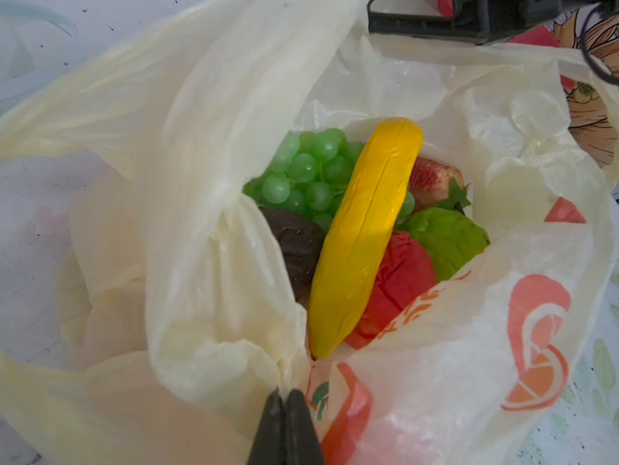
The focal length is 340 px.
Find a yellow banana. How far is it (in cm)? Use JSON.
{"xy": [364, 221], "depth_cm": 18.7}
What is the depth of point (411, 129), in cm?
21.7
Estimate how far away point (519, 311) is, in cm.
12.1
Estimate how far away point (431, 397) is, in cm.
9.4
